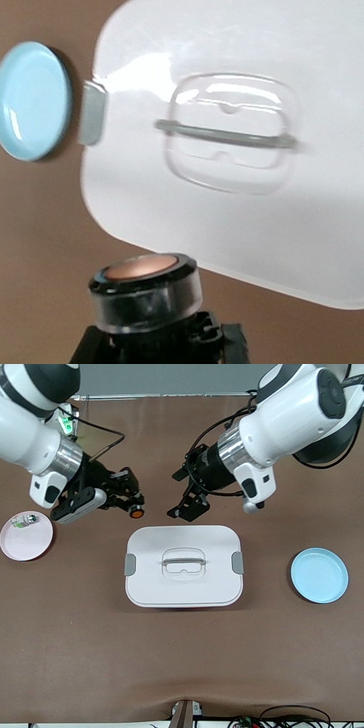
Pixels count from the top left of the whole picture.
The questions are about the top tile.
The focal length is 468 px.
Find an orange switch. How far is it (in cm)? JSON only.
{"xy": [146, 297], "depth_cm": 13.3}
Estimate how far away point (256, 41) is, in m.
0.375
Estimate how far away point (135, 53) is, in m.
0.441
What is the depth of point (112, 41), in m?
0.454
